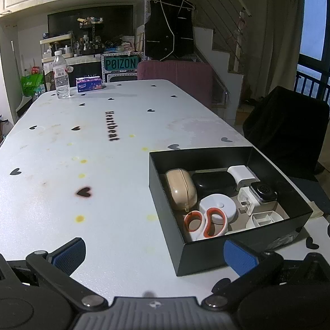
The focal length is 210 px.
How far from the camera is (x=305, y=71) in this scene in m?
2.051

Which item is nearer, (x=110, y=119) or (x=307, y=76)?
(x=110, y=119)

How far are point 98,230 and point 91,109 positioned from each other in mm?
530

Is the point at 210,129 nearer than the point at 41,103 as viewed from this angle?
Yes

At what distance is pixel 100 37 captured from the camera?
1.757 m

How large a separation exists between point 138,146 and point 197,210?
0.228m

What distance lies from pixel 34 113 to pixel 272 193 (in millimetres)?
828

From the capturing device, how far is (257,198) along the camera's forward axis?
29.9cm

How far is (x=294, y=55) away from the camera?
6.686 ft

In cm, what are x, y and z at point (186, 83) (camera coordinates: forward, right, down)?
(186.8, 20.6, -77.9)

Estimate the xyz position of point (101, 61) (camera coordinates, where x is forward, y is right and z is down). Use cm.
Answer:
(178.6, -59.9, -102.2)

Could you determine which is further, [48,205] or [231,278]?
[48,205]

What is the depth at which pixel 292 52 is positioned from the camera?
2.048 m

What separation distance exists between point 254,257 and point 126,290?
172mm

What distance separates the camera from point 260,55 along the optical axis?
7.979ft

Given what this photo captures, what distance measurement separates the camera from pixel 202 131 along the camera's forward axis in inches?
22.27

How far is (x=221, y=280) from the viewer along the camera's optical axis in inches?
8.66
